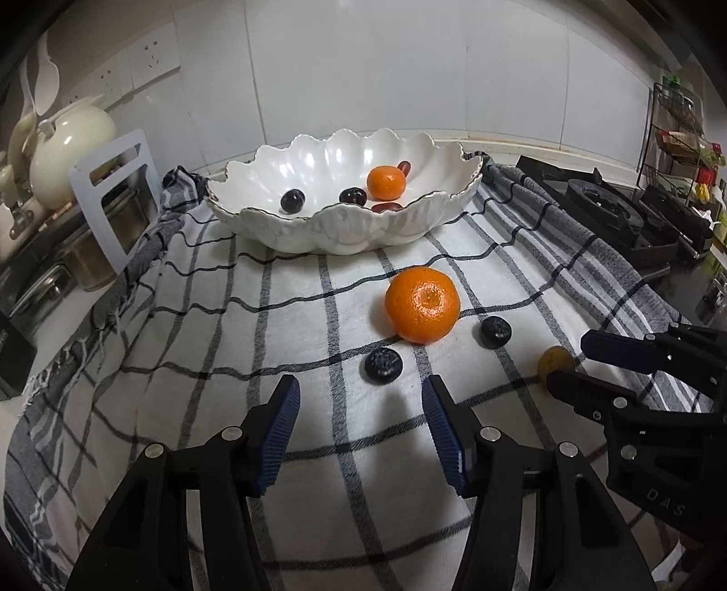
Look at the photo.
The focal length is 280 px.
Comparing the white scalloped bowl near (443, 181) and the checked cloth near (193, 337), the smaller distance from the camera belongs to the checked cloth.
